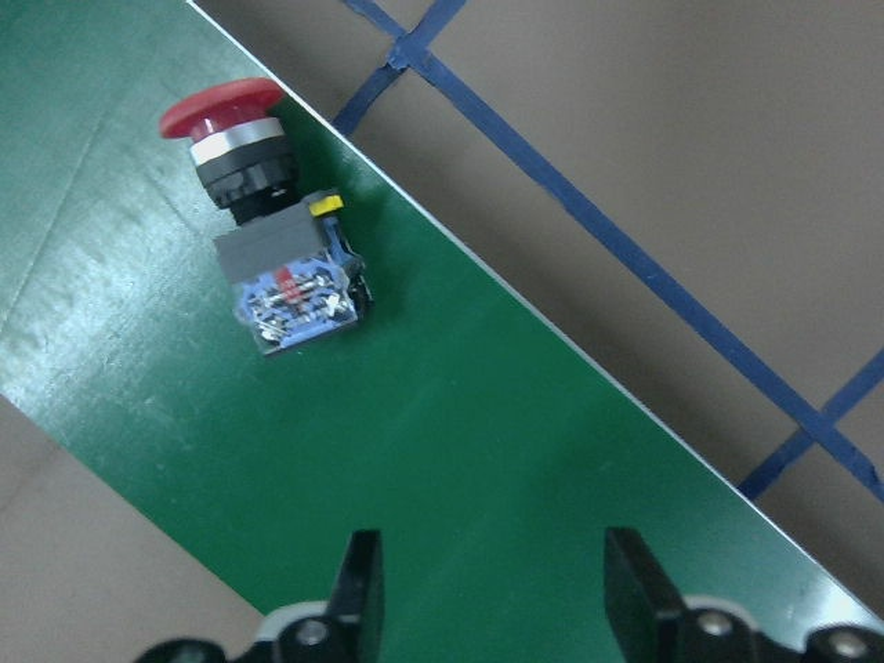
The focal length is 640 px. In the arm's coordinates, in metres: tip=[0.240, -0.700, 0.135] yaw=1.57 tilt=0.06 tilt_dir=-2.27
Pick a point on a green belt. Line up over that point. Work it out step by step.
Green belt: at (456, 442)
Where the gripper would land: (488, 482)
Offset right in the picture ≈ -0.011 m
Offset up in the picture ≈ 0.014 m
Picture right, in the arm's axes = (cos(yaw), sin(yaw)) = (cos(1.57), sin(1.57)) = (0.001, 1.000)
Picture up, in the arm's axes = (-sin(yaw), cos(yaw)) = (-1.000, 0.001)
Move = offset right * picture right + offset up * picture up = -0.011 * (0.001, 1.000) + 0.014 * (-1.000, 0.001) = (-0.014, -0.011) m
Target = tip + move = (0.240, -0.700) + (-0.014, -0.011) = (0.226, -0.711) m
Distance to move = sqrt((-0.014)^2 + (-0.011)^2) = 0.018 m
Lined up before the move (within 0.02 m)? 0.018 < 0.02, so yes
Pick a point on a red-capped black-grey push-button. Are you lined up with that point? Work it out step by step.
Red-capped black-grey push-button: at (278, 243)
Where the gripper would land: (488, 482)
Offset right in the picture ≈ -0.063 m
Offset up in the picture ≈ 0.083 m
Picture right, in the arm's axes = (cos(yaw), sin(yaw)) = (cos(1.57), sin(1.57)) = (0.001, 1.000)
Picture up, in the arm's axes = (-sin(yaw), cos(yaw)) = (-1.000, 0.001)
Move = offset right * picture right + offset up * picture up = -0.063 * (0.001, 1.000) + 0.083 * (-1.000, 0.001) = (-0.083, -0.063) m
Target = tip + move = (0.240, -0.700) + (-0.083, -0.063) = (0.157, -0.763) m
Distance to move = sqrt((-0.083)^2 + (-0.063)^2) = 0.104 m
Lined up (within 0.02 m)? 0.104 >= 0.02, so no
